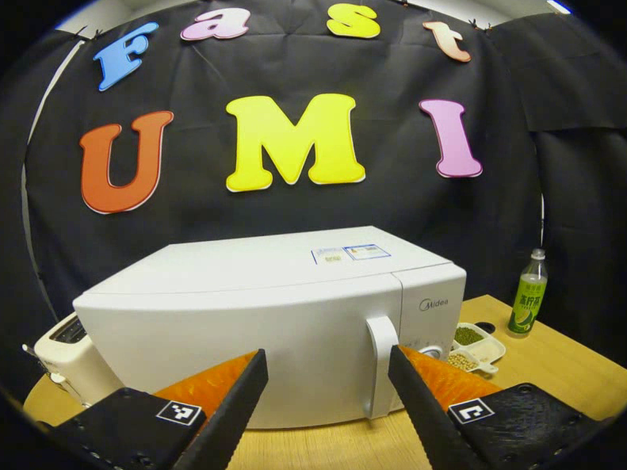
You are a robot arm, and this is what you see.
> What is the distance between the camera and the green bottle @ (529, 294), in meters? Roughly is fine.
0.33 m.
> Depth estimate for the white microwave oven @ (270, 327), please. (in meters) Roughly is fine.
0.19 m.
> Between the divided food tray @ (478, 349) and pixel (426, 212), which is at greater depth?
Pixel (426, 212).
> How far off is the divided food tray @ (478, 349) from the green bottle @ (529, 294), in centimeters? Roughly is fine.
15 cm.
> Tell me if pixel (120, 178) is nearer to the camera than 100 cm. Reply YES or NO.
YES.
